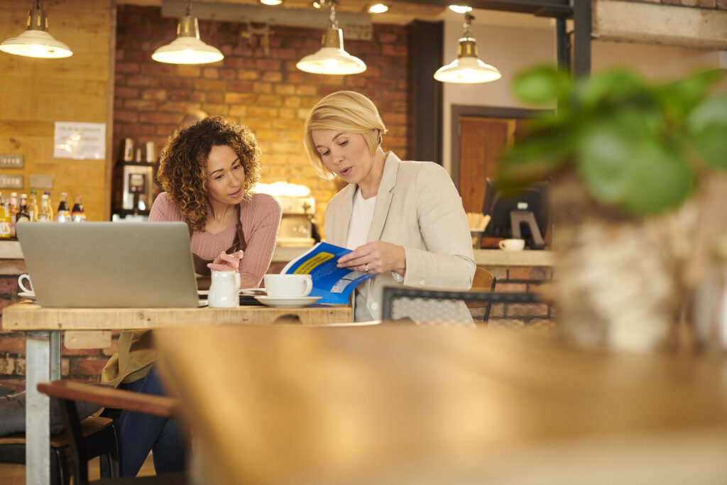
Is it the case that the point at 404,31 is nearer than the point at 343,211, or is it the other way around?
the point at 343,211

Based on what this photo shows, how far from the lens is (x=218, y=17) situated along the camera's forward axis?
5.37 metres

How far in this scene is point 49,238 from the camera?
1.37 m

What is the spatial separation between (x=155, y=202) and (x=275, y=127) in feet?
12.8

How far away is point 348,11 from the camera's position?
543cm

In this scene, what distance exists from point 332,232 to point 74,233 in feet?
3.34

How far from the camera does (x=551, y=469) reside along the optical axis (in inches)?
11.5

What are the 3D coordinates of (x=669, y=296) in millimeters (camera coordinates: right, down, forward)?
(262, 46, 601)

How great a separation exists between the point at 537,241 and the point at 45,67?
364cm

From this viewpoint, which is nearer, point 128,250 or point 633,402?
point 633,402

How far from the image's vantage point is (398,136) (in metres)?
6.50

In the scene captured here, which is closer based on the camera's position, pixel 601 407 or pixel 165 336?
pixel 601 407

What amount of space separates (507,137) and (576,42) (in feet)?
13.7

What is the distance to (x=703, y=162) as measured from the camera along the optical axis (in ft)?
1.89

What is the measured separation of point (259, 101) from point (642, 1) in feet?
12.0

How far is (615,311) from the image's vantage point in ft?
1.98

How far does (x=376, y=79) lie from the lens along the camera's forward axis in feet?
21.2

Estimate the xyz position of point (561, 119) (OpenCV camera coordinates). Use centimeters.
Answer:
(17, -11, 60)

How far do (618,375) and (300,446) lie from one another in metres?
0.27

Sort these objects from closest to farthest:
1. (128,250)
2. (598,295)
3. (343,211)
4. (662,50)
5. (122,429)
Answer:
1. (598,295)
2. (128,250)
3. (122,429)
4. (343,211)
5. (662,50)

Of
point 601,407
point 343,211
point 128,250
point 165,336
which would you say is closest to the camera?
point 601,407

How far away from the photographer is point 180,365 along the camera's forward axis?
0.54m

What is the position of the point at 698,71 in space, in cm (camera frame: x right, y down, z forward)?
(30, -15, 63)
